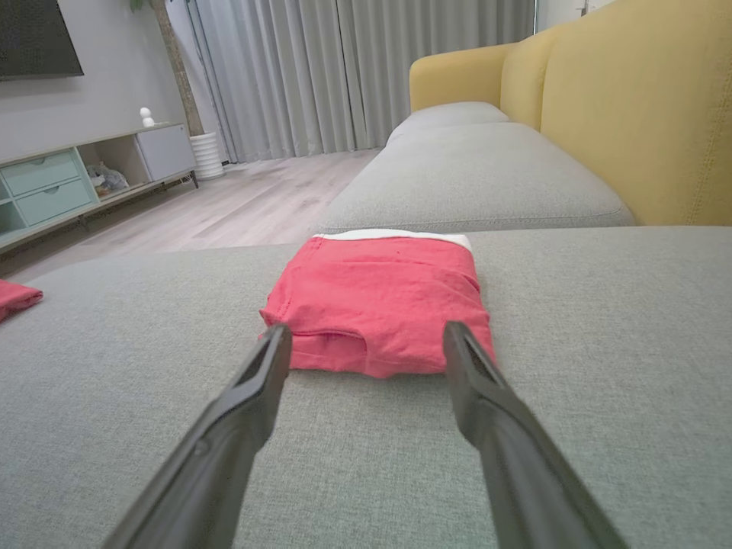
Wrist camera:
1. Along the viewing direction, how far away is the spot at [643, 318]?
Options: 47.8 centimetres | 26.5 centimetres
26.5 centimetres
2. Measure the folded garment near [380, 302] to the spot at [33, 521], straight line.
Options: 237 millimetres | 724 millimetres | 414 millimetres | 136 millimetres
237 millimetres
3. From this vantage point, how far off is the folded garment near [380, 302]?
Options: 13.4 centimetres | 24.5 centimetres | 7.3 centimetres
24.5 centimetres
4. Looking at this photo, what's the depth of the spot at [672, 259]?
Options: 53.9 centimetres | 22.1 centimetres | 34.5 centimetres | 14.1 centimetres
34.5 centimetres
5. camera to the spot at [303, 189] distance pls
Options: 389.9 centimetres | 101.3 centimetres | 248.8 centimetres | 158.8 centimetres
248.8 centimetres
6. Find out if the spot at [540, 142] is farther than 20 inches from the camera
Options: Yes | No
Yes
